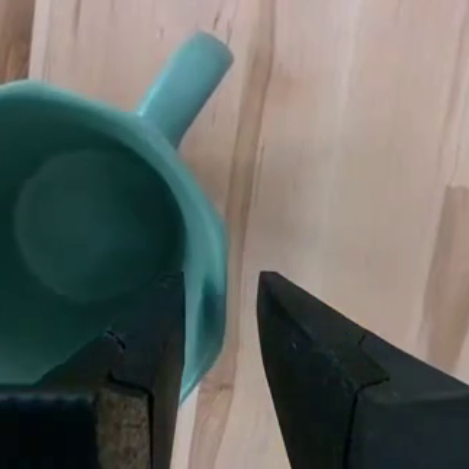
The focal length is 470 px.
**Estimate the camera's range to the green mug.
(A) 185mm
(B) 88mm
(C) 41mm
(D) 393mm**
(A) 185mm

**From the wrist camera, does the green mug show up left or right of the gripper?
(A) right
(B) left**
(B) left

